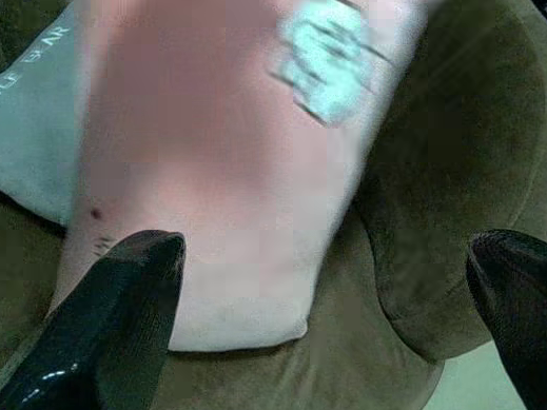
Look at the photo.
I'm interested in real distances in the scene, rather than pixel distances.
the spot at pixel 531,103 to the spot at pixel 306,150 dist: 11.6in.
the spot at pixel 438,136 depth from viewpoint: 20.4in.
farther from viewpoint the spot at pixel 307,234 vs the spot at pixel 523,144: The spot at pixel 523,144.
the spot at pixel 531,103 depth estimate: 17.9in.
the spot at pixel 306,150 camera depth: 12.8in.
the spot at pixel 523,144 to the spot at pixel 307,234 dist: 10.4in.
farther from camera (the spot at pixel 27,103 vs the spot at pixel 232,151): The spot at pixel 27,103.
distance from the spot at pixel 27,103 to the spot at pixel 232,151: 9.1in.
